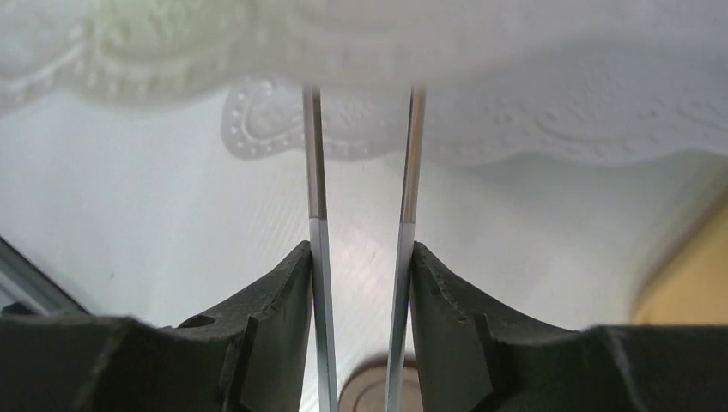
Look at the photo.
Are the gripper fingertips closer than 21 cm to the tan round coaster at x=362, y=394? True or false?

true

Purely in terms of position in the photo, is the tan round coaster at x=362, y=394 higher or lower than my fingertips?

lower

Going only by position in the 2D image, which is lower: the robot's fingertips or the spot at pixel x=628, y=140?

the robot's fingertips

